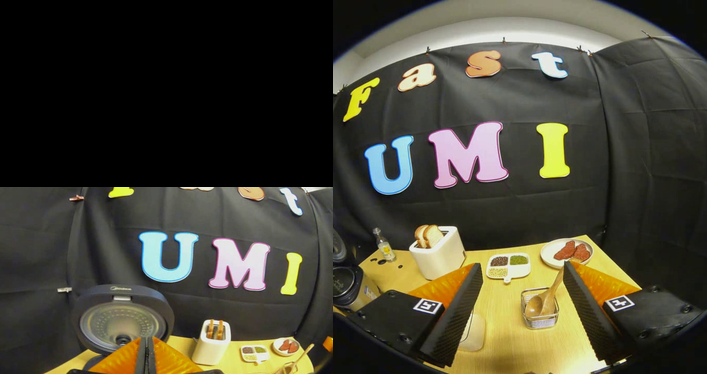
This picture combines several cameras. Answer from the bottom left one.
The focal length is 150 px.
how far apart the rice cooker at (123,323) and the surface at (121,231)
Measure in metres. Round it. 0.71 metres
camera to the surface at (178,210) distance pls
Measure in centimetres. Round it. 73 centimetres
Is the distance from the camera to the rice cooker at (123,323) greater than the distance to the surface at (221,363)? no
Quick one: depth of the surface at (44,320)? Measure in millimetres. 620 millimetres
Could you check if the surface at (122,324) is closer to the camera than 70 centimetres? yes
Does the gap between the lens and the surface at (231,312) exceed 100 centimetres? no
